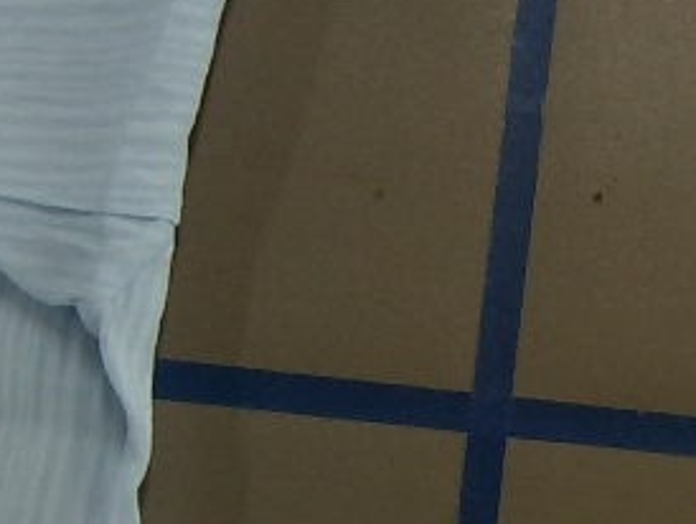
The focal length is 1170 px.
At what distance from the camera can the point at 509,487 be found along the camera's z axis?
11.04 inches

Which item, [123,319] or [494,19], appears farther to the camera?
[494,19]

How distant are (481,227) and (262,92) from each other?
6.4 centimetres

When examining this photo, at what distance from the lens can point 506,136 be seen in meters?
0.296

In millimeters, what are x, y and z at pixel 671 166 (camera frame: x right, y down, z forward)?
(81, -24, 291)

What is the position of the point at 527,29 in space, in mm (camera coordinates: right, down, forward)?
(45, -59, 301)

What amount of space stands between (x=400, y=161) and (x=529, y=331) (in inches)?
2.10

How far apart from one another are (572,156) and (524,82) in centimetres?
2.2

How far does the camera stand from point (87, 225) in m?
0.285

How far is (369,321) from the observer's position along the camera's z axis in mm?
291

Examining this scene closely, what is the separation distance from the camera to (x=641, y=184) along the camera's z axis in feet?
0.953

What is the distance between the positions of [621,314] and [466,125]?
61 mm

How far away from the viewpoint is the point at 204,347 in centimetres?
29.4

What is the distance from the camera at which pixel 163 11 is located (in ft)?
0.964

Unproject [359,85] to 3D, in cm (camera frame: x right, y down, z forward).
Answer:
(0.3, -4.4, 30.2)

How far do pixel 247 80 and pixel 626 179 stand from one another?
9.7 cm

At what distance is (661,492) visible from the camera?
276 mm

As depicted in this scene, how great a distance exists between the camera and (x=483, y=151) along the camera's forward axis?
0.971 feet

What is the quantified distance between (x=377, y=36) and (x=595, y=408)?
10.8cm
